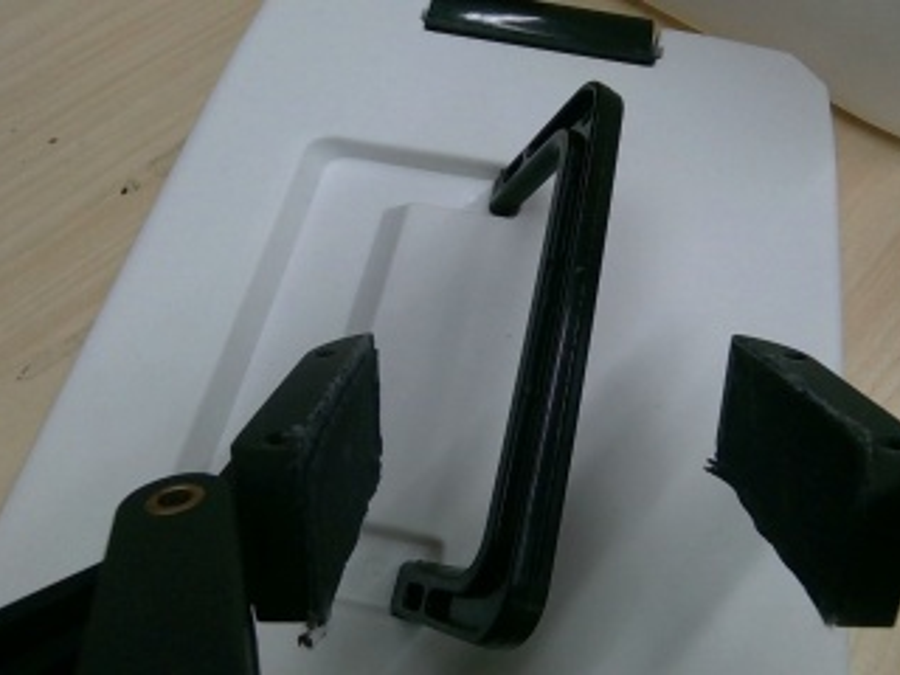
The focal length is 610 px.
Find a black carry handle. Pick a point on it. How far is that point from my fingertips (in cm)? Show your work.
Where the fingertips would meet: at (550, 378), depth ≈ 11.4 cm
Black carry handle: at (482, 600), depth ≈ 9.3 cm
Forward = object depth − fingertip depth = 9.3 − 11.4 = -2.1 cm
Right of the fingertips ≈ -1.2 cm
Down from the fingertips ≈ 3.2 cm
Distance = √(forward² + right² + down²) = √((-2.1)² + (-1.2)² + 3.2²) = 4.0 cm
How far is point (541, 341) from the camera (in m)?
0.100
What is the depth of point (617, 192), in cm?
16.6
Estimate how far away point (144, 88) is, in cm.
20.7
